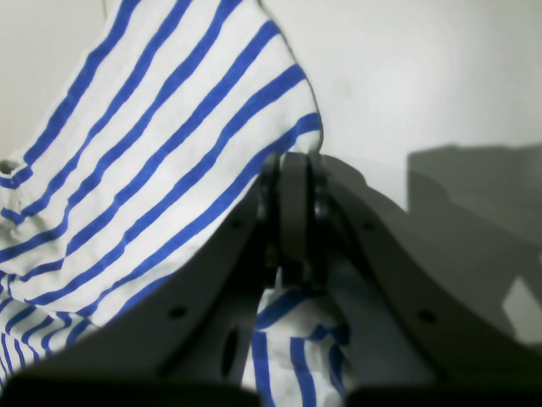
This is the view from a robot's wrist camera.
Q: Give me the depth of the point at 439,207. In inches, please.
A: 4.1 inches from the camera.
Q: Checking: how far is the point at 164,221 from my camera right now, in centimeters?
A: The point at 164,221 sits about 16.7 centimeters away.
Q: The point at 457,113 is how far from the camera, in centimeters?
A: Its depth is about 9.7 centimeters.
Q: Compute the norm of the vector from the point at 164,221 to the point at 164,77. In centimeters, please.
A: Looks like 7.1 centimeters.
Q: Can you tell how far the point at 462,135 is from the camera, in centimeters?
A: The point at 462,135 sits about 9.7 centimeters away.
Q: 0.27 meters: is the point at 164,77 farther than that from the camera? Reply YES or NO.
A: NO.
